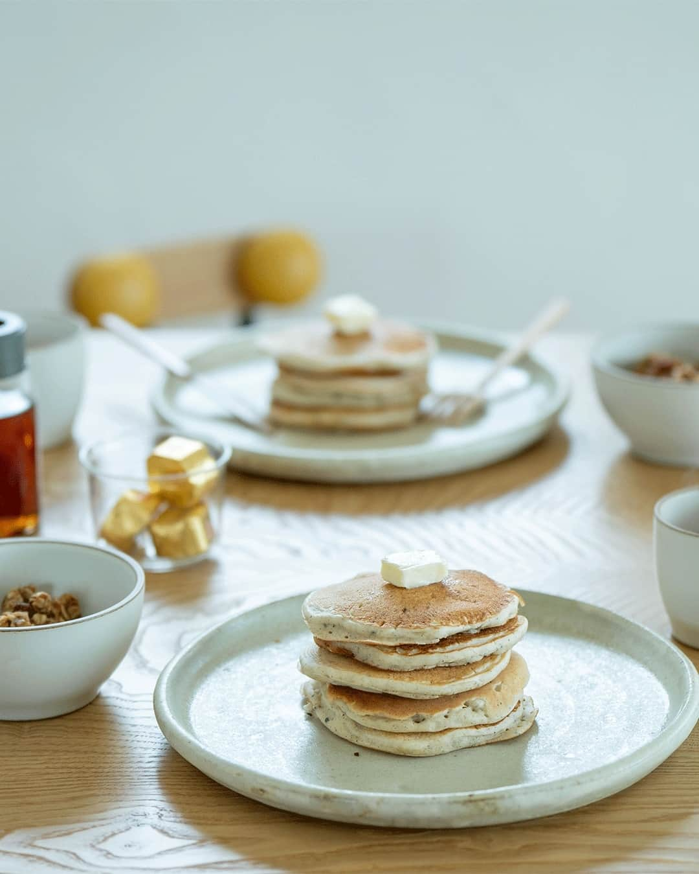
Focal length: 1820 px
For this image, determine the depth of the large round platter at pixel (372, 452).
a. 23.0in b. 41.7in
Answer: b. 41.7in
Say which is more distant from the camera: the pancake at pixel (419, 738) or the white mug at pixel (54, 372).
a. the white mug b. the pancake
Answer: a. the white mug
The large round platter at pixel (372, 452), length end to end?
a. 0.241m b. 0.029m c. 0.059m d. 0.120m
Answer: a. 0.241m
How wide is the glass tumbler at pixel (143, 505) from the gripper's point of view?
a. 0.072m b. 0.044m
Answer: a. 0.072m
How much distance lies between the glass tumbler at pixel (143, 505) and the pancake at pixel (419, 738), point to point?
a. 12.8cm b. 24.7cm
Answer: b. 24.7cm
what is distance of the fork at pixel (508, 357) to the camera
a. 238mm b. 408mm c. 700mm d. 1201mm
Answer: d. 1201mm
